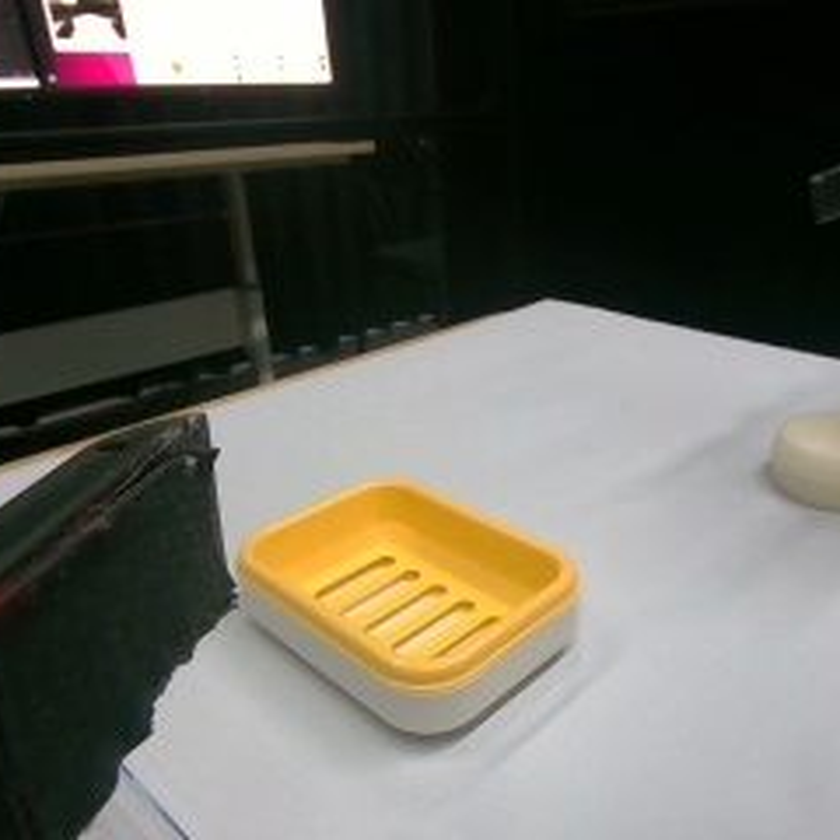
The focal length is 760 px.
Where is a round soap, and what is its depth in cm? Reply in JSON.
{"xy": [834, 460], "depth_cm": 40.0}
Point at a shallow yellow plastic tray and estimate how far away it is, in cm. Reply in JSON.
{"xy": [421, 600], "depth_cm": 33.1}
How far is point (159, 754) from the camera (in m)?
0.26
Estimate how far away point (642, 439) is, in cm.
50.5
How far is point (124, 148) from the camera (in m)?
1.17
